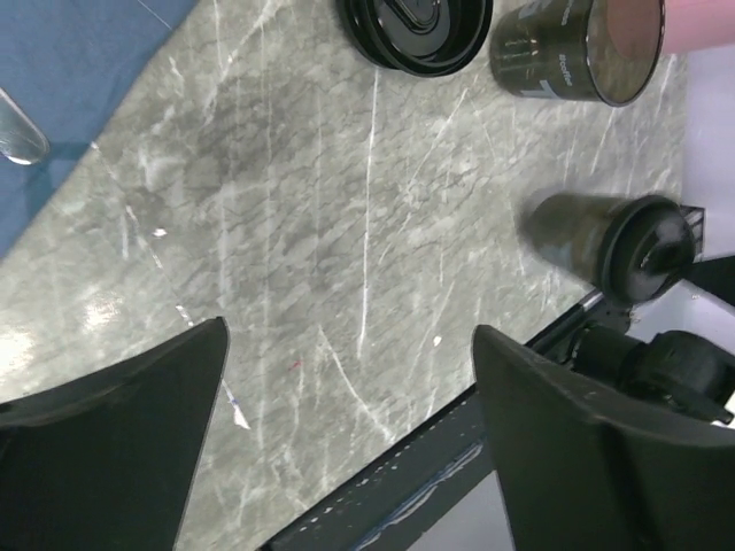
Q: Quick one: the cup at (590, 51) relative to the gripper fingertips, in mm, axes x right, y down, z forward?
A: (147, -160, 130)
Q: in camera coordinates (x right, y down, z forward), what is the position of the black lid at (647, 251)? use mm.
A: (204, -19, 323)
